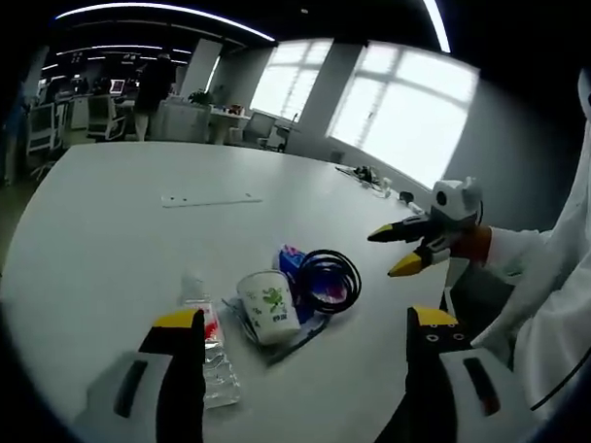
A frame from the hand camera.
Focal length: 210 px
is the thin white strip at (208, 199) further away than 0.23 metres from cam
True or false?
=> true
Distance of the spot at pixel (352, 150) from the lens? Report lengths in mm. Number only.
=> 2582
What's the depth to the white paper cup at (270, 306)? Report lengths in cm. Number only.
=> 21.8
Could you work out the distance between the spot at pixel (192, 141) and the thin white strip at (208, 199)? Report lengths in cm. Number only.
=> 119.6
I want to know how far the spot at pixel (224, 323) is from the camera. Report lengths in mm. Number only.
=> 240
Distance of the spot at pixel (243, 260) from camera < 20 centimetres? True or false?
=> false
